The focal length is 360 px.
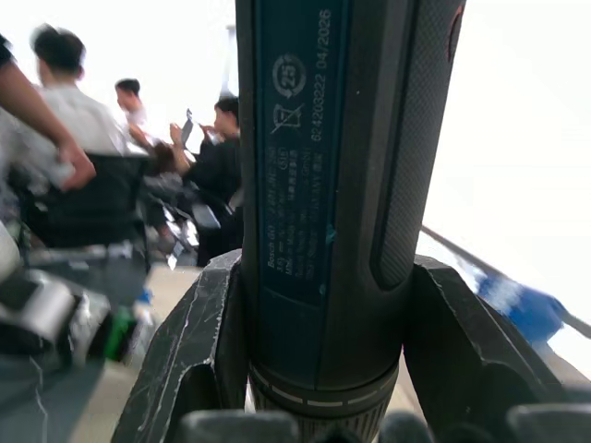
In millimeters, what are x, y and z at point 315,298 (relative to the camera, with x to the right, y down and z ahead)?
(3, 15, 66)

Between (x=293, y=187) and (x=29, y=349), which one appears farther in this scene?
(x=29, y=349)

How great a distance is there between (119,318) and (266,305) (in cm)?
35.6

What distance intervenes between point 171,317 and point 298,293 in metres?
0.024

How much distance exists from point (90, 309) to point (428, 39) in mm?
391

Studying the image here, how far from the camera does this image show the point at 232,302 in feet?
0.223

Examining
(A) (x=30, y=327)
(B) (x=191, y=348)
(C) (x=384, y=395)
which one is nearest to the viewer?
(B) (x=191, y=348)

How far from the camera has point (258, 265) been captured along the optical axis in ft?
0.227

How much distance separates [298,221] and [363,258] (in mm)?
13

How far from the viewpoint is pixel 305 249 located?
63 mm

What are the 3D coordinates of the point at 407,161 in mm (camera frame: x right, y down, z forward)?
(18, -9, 59)

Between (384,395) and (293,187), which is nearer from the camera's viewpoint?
(293,187)

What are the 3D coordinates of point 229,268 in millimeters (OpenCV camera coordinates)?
(-15, 11, 78)

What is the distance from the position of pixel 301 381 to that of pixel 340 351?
12mm

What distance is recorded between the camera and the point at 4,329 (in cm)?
30.2

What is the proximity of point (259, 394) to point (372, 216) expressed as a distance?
0.053m

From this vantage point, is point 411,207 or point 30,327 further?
point 30,327

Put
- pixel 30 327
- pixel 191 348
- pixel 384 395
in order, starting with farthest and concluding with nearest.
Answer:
pixel 30 327 > pixel 384 395 > pixel 191 348

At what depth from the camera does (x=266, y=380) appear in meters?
0.080

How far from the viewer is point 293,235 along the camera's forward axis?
6.3 cm

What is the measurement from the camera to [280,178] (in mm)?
61

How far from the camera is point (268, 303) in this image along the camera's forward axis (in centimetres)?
7.1

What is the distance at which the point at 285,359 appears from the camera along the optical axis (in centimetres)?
7.5
